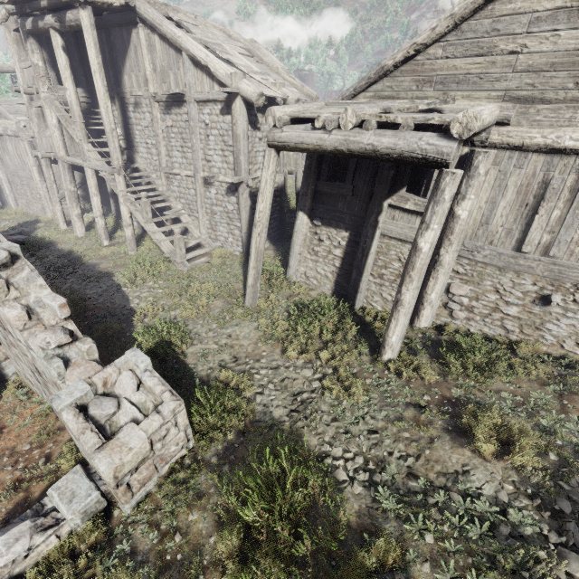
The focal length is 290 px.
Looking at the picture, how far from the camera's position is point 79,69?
1380 centimetres

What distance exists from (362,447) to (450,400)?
210cm

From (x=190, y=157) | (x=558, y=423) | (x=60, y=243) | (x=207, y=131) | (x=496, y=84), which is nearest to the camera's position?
(x=558, y=423)

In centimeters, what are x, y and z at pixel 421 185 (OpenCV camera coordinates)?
(432, -343, 951)

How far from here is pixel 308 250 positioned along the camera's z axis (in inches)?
407

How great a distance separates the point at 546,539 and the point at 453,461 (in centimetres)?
122

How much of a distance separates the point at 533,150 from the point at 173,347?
9.33 metres

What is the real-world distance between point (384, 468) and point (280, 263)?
27.4ft

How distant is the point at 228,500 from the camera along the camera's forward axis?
4.28 metres

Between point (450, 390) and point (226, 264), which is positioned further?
point (226, 264)

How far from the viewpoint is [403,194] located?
7730 mm

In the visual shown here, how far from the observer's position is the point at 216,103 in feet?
36.2

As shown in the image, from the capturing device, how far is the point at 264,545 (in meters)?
3.64

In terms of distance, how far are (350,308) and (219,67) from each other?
9.67m

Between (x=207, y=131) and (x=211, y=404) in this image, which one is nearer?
(x=211, y=404)

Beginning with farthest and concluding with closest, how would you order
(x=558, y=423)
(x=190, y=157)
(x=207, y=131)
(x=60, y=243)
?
(x=60, y=243) → (x=190, y=157) → (x=207, y=131) → (x=558, y=423)

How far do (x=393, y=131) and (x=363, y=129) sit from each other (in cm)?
66

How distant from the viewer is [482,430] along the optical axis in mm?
4730

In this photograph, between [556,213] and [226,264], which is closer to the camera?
[556,213]

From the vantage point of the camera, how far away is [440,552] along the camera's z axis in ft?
11.5

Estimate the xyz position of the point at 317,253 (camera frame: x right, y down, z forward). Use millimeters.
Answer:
(998, -1252, 10141)

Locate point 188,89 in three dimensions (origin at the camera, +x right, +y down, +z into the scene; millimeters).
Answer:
(-3936, -7820, 11297)

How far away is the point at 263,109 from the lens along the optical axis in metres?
11.7
